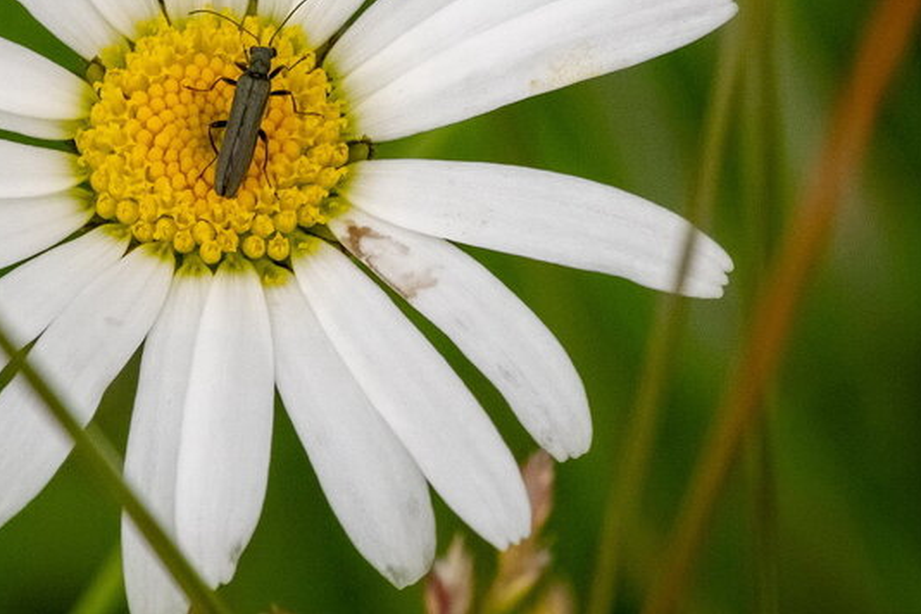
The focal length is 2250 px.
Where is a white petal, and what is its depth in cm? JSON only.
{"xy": [538, 219], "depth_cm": 11.2}
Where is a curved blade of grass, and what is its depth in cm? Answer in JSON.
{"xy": [745, 28], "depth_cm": 10.5}
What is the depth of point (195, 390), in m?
0.108
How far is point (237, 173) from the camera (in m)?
0.121
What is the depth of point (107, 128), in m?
0.126
